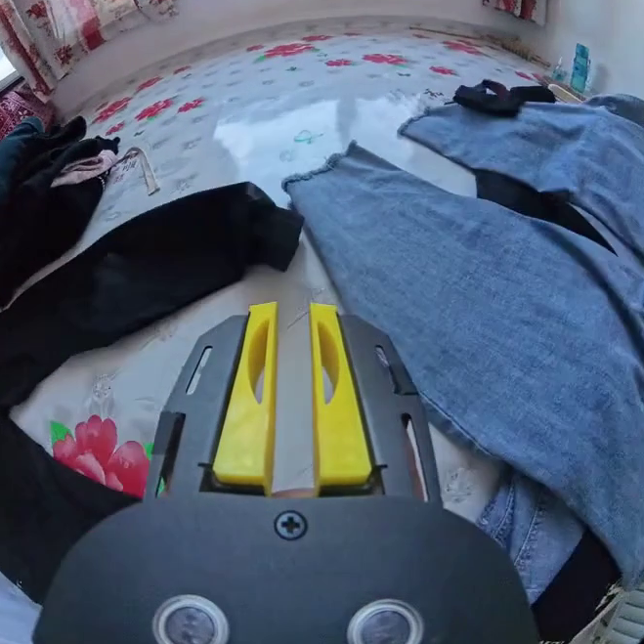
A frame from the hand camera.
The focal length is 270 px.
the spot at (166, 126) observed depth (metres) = 0.58
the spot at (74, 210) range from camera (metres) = 0.38
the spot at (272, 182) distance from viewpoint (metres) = 0.42
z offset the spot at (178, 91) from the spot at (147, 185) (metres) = 0.24
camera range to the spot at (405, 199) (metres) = 0.38
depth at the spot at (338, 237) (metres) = 0.34
